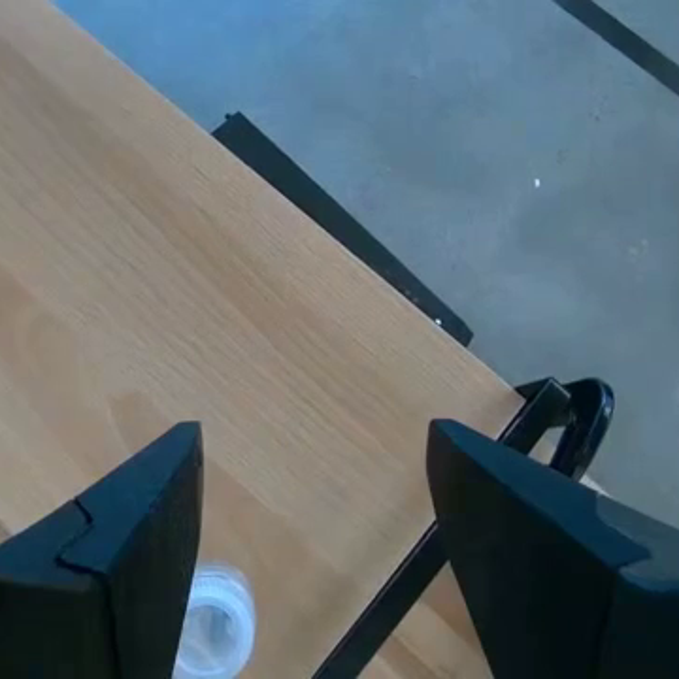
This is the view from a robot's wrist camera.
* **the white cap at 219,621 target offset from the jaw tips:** left by 2.6 centimetres, then down by 10.1 centimetres, then forward by 5.9 centimetres
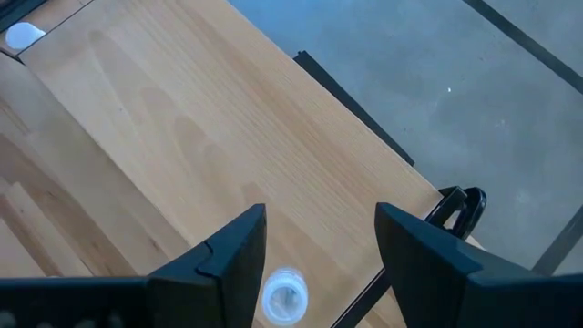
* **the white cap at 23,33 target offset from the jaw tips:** left by 29.4 centimetres, then up by 7.6 centimetres, then forward by 23.2 centimetres
